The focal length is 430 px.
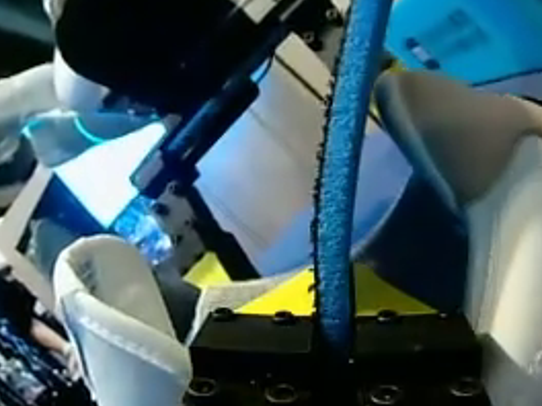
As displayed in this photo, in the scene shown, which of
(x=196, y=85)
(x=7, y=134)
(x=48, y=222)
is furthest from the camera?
(x=48, y=222)

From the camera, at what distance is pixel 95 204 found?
1855 millimetres

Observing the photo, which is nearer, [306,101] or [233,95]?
[233,95]

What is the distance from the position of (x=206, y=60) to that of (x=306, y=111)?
175.0 cm

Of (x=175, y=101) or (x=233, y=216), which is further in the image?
(x=233, y=216)

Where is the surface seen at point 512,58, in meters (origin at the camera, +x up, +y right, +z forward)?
(0.129, 0.224, 0.340)

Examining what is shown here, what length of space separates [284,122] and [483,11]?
5.276 ft

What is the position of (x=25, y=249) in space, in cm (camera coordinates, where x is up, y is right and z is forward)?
(-37.2, -159.0, 248.5)

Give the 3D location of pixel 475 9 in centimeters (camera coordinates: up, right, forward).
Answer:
(16.7, 17.9, 32.2)

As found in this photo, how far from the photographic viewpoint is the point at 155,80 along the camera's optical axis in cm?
19.0

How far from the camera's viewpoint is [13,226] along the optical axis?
8.150 feet

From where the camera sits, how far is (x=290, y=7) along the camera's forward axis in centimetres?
16.9

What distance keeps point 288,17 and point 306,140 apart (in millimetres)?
1767

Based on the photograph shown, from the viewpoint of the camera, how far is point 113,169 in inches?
72.33

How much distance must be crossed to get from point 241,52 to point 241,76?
0.01 m

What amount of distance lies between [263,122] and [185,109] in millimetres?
1728

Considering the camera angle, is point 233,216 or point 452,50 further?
point 233,216

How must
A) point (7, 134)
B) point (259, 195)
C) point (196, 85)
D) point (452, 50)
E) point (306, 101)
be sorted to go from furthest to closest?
point (259, 195) > point (306, 101) > point (7, 134) > point (452, 50) > point (196, 85)

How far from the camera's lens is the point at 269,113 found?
1899mm

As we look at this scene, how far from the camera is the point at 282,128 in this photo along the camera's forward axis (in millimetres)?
1909

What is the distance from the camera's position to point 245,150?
198.9 centimetres

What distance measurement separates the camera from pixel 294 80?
1875 millimetres

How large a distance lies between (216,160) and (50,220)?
3.846 feet
